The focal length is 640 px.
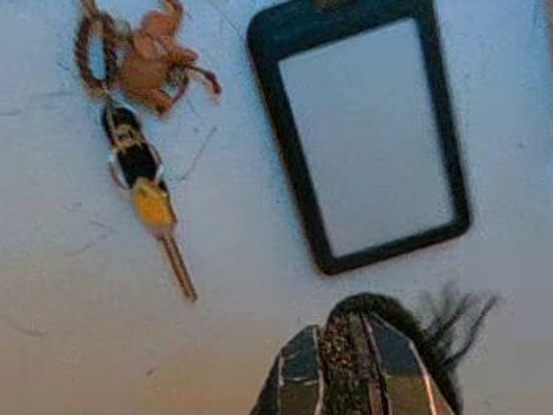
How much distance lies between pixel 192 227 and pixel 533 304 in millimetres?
147

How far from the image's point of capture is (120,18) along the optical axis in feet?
0.700

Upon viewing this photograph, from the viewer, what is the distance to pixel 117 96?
21.9cm

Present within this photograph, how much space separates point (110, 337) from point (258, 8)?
0.429 feet

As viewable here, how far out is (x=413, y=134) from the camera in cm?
23.5

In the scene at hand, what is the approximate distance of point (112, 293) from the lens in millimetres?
237

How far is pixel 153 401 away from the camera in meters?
0.252

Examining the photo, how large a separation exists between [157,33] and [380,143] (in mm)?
86

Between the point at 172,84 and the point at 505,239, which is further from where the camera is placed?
the point at 505,239

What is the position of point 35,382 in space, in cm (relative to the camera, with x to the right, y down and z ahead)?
(-9.4, 6.8, 24.2)

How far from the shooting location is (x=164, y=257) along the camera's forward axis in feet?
0.777

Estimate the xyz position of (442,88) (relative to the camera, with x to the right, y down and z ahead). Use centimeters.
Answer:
(5.9, -4.2, 23.2)

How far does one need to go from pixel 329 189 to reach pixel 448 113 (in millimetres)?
51

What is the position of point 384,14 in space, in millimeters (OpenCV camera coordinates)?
(36, -64, 222)

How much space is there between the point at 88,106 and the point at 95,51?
18mm

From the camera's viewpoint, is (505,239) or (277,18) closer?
(277,18)

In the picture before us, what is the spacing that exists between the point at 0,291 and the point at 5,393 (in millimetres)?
43

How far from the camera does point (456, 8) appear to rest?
0.230m

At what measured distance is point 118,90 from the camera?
0.218 metres

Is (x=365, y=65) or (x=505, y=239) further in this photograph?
(x=505, y=239)

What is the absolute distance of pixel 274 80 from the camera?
0.735 ft
